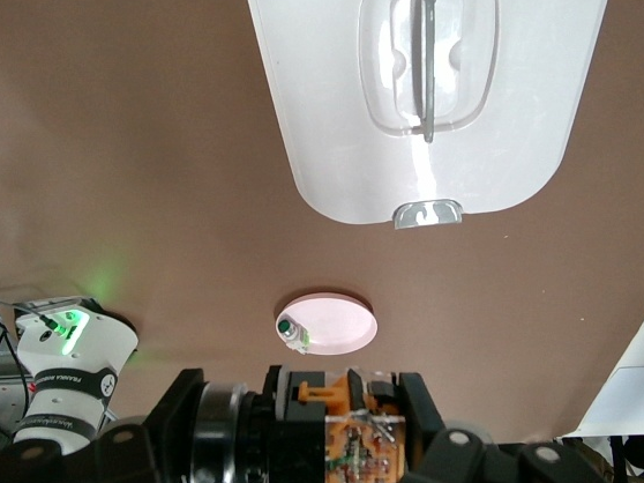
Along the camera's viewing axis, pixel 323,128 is 14.3 inches out.
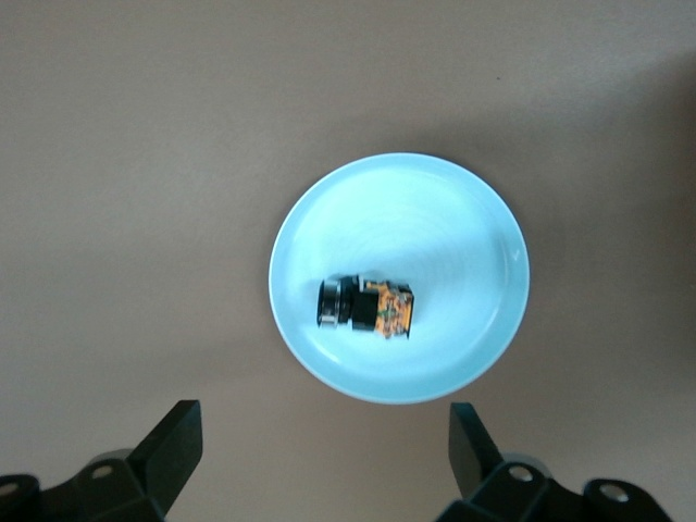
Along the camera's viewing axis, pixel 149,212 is 12.2 inches out.
